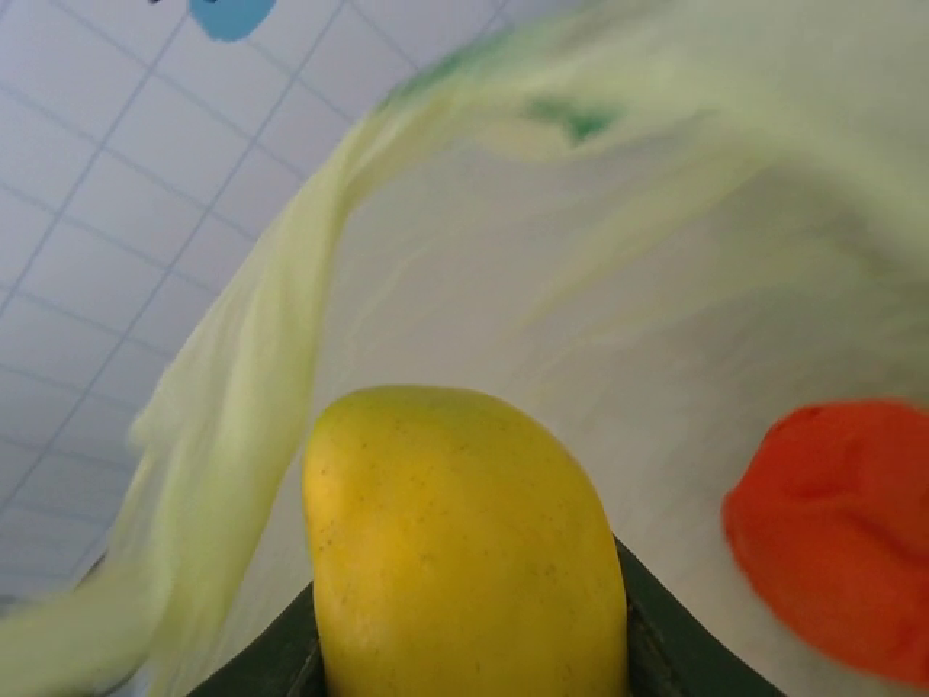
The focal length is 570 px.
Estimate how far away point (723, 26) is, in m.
0.332
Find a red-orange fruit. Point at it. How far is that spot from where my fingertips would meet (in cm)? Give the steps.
Where the fingertips would meet: at (482, 556), depth ≈ 9.5 cm
Red-orange fruit: at (828, 523), depth ≈ 14.7 cm
Ahead = object depth − fingertip depth = 14.7 − 9.5 = 5.2 cm
Right of the fingertips ≈ 9.2 cm
Down from the fingertips ≈ 1.1 cm
Distance = √(ahead² + right² + down²) = √(5.2² + 9.2² + 1.1²) = 10.6 cm
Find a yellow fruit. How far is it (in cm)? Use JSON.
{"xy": [457, 537], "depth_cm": 6.3}
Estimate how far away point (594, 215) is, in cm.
34.5
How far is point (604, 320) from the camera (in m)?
0.307
